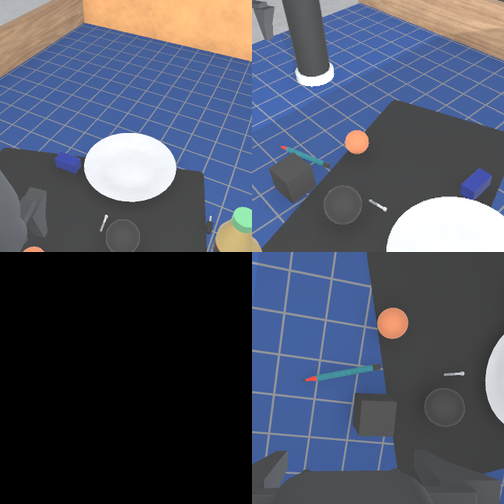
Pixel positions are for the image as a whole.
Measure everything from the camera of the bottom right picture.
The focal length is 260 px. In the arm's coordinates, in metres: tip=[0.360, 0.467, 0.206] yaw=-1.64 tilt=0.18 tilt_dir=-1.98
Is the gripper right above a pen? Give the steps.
Pen: pixel (344, 372)
Going straight down, the gripper lands at: (322, 385)
Error right in the image ≈ 0.030 m
Error up in the image ≈ 0.018 m
Image right, in the arm's axes = (cos(yaw), sin(yaw)) = (cos(-1.64), sin(-1.64)) = (-0.069, -0.998)
Image up, in the arm's axes = (-sin(yaw), cos(yaw)) = (0.998, -0.069)
Move = error right × image right + error up × image up = 0.030 × (-0.069, -0.998) + 0.018 × (0.998, -0.069) = (0.016, -0.031) m
New position = tip + move = (0.360, 0.467) + (0.016, -0.031) = (0.376, 0.436) m
Distance to move = √(0.016² + (-0.031)²) = 0.035 m
Lined up (within 0.02 m)? 0.035 ≥ 0.02, so no
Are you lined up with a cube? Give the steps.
Cube: pixel (373, 415)
Going straight down, the gripper lands at: (322, 385)
Error right in the image ≈ 0.064 m
Error up in the image ≈ -0.035 m
Image right, in the arm's axes = (cos(yaw), sin(yaw)) = (cos(-1.64), sin(-1.64)) = (-0.069, -0.998)
Image up, in the arm's axes = (-sin(yaw), cos(yaw)) = (0.998, -0.069)
Move = error right × image right + error up × image up = 0.064 × (-0.069, -0.998) + (-0.035) × (0.998, -0.069) = (-0.039, -0.061) m
New position = tip + move = (0.360, 0.467) + (-0.039, -0.061) = (0.321, 0.406) m
Distance to move = √((-0.039)² + (-0.061)²) = 0.072 m
Lined up (within 0.02 m)? 0.072 ≥ 0.02, so no
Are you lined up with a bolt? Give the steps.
Bolt: pixel (453, 373)
Going straight down, the gripper lands at: (322, 385)
Error right in the image ≈ 0.204 m
Error up in the image ≈ 0.010 m
Image right, in the arm's axes = (cos(yaw), sin(yaw)) = (cos(-1.64), sin(-1.64)) = (-0.069, -0.998)
Image up, in the arm's axes = (-sin(yaw), cos(yaw)) = (0.998, -0.069)
Move = error right × image right + error up × image up = 0.204 × (-0.069, -0.998) + 0.010 × (0.998, -0.069) = (-0.004, -0.204) m
New position = tip + move = (0.360, 0.467) + (-0.004, -0.204) = (0.356, 0.263) m
Distance to move = √((-0.004)² + (-0.204)²) = 0.204 m
Lined up (within 0.02 m)? 0.204 ≥ 0.02, so no
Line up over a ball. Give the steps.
Ball: pixel (392, 323)
Going straight down, the gripper lands at: (322, 385)
Error right in the image ≈ 0.091 m
Error up in the image ≈ 0.087 m
Image right, in the arm's axes = (cos(yaw), sin(yaw)) = (cos(-1.64), sin(-1.64)) = (-0.069, -0.998)
Image up, in the arm's axes = (-sin(yaw), cos(yaw)) = (0.998, -0.069)
Move = error right × image right + error up × image up = 0.091 × (-0.069, -0.998) + 0.087 × (0.998, -0.069) = (0.081, -0.097) m
New position = tip + move = (0.360, 0.467) + (0.081, -0.097) = (0.441, 0.370) m
Distance to move = √(0.081² + (-0.097)²) = 0.126 m
Lined up before moving (within 0.02 m)? 0.126 ≥ 0.02, so no
